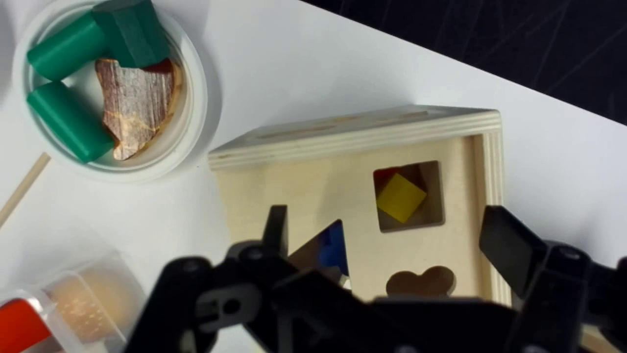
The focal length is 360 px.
Tell me the distance between the camera and the point at <606, 179>.
roughly 12.6 inches
Out of the point at <181, 74> and the point at <228, 318>, which is closer in?
the point at <228, 318>
Where along the depth axis is the point at <321, 15>, counting from the camera?
roughly 11.4 inches
Work out how far the point at <488, 69> is from the camera's viewpoint.
roughly 39.3 inches
Which has the larger distance to the camera, the point at <563, 52> or the point at <593, 160>?
the point at <563, 52>
